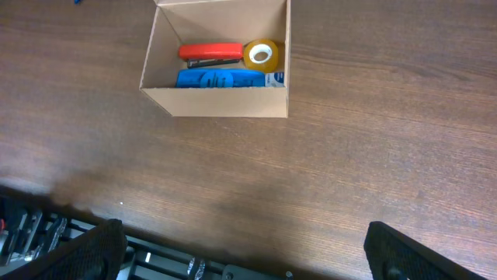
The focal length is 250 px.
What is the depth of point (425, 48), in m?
0.385
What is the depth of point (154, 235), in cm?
37.6
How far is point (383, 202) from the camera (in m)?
0.337
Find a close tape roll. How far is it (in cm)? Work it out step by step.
Location: (262, 46)
Opposite edges: (244, 56), (278, 56)
Apparent size = 278 − 244 = 34 px
True size ≈ 5.5 cm
Depth = focal length × true size ÷ apparent size = 250 × 5.5 ÷ 34 = 40.4 cm
